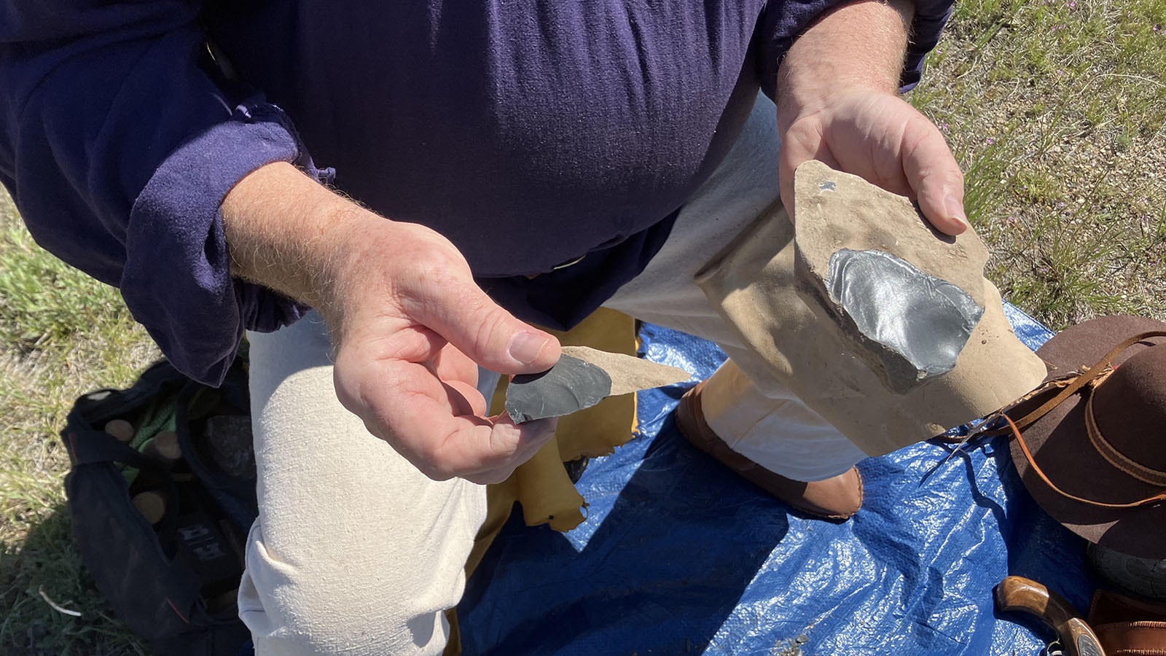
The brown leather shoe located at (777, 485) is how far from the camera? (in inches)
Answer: 31.4
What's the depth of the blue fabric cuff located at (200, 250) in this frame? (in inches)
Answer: 17.5
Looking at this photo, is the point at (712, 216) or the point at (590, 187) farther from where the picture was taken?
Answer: point at (712, 216)
